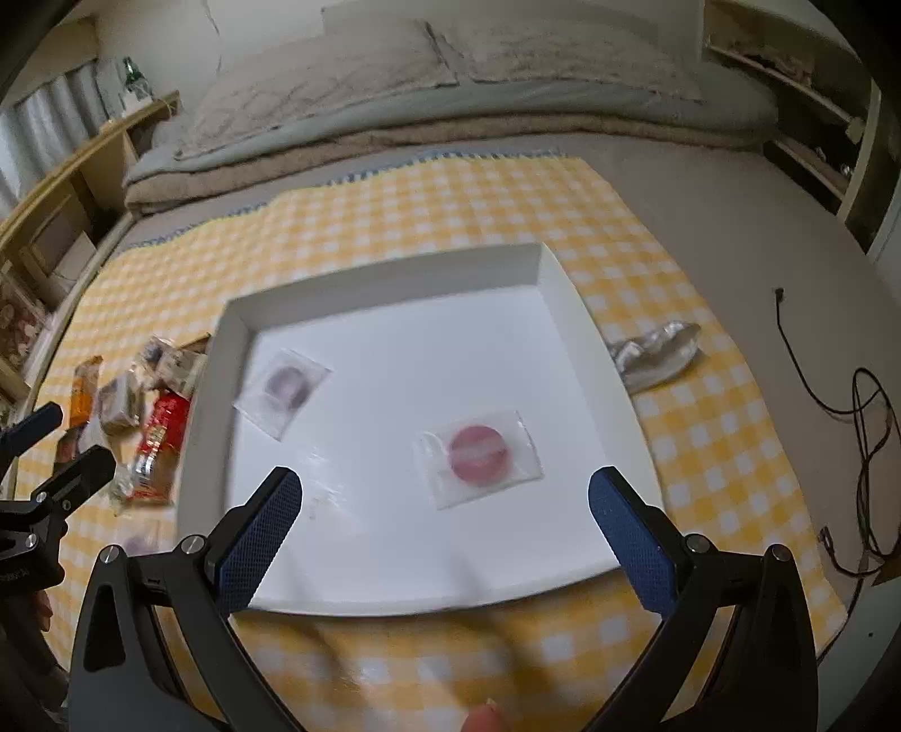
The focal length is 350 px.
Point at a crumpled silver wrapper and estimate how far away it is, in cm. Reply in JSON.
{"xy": [655, 352], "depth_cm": 25.2}
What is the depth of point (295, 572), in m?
0.200
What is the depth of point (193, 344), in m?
0.327
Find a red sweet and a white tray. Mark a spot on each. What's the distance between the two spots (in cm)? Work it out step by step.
Red sweet: at (478, 448), depth ≈ 23.7 cm
White tray: at (540, 259), depth ≈ 30.3 cm
Offset across the image ≈ 16.9 cm
Depth offset = 30.3 − 23.7 = 6.6 cm
Total distance = √(offset across the image² + depth offset²) = √(16.9² + 6.6²) = 18.1 cm
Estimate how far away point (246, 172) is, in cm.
58.6
